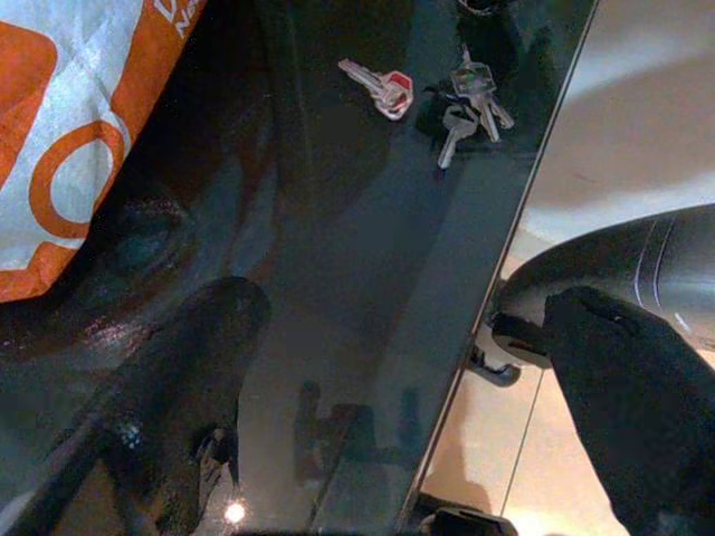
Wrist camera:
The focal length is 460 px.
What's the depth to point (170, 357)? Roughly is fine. 3in
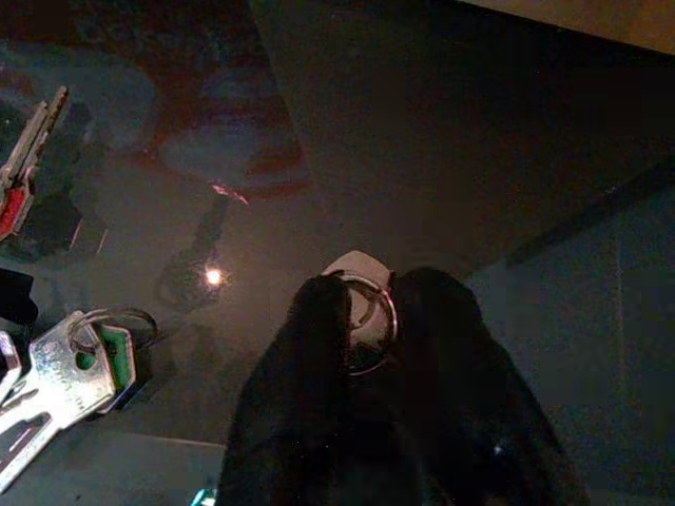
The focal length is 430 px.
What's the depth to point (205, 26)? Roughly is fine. 5in
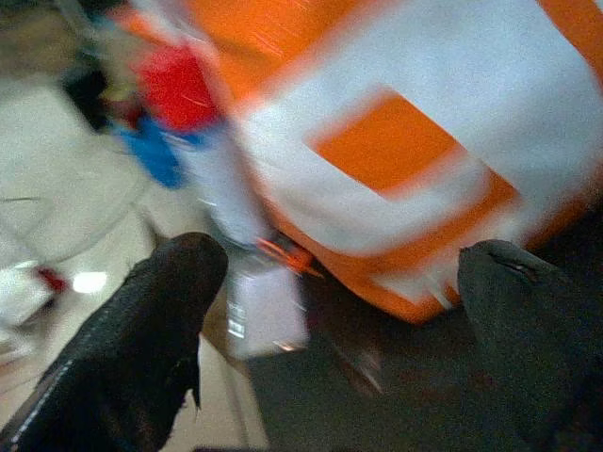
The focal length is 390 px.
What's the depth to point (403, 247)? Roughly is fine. 9in
